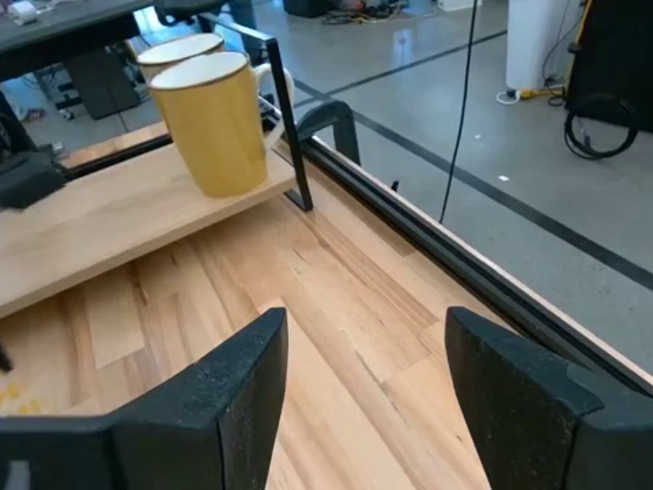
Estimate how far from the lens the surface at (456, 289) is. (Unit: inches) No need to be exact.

15 inches

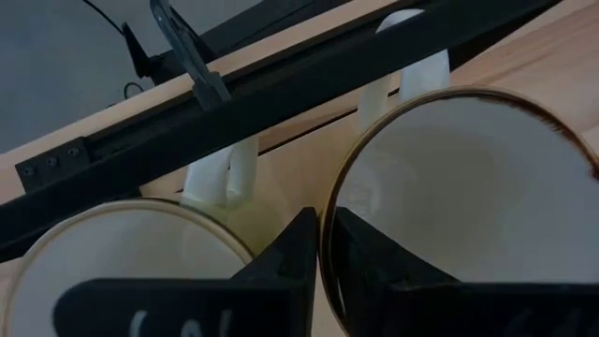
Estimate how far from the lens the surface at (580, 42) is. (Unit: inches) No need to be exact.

10 inches

